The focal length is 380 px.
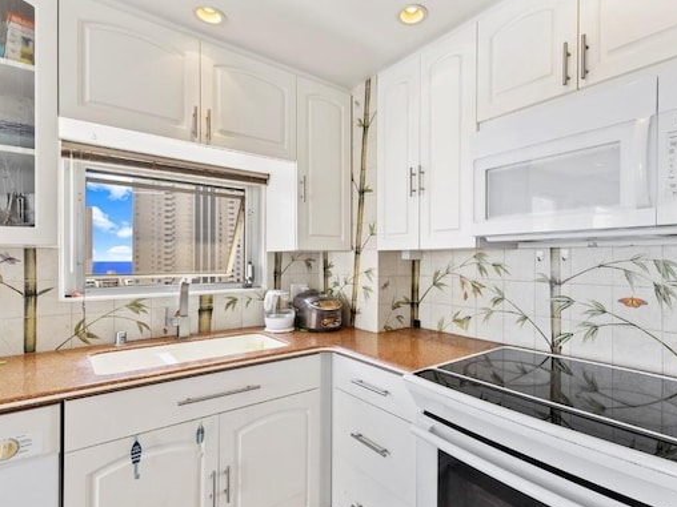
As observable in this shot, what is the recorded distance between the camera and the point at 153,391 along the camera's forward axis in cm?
134

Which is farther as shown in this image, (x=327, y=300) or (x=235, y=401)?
(x=327, y=300)

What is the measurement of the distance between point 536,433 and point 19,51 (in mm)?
2025

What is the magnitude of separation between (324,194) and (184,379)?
45.6 inches

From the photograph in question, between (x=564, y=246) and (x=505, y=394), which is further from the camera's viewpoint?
(x=564, y=246)

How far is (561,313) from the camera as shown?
1481 mm

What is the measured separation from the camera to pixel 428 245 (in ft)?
5.50

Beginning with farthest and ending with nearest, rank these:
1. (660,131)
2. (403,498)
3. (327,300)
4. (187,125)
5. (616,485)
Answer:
1. (327,300)
2. (187,125)
3. (403,498)
4. (660,131)
5. (616,485)

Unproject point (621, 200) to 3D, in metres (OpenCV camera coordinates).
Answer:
(0.80, -0.15, 1.01)

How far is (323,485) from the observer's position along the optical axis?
173cm

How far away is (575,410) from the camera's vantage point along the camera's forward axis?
0.95 m

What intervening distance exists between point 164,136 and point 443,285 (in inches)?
57.9

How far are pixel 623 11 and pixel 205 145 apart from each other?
1.58 m

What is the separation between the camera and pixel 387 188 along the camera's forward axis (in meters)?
1.93

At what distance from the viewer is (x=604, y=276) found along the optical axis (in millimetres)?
1361

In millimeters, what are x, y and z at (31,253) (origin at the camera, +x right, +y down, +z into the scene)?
(-1231, 3, 1661)

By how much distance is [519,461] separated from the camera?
953mm

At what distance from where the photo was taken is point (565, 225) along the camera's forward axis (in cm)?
113

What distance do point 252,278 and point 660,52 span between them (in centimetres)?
204

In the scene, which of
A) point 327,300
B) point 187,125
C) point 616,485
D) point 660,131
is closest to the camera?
point 616,485

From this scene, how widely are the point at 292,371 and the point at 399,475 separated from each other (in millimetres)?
592

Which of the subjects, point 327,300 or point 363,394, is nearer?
point 363,394

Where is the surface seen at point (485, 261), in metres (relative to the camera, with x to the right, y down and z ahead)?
(0.72, 0.04, 1.77)
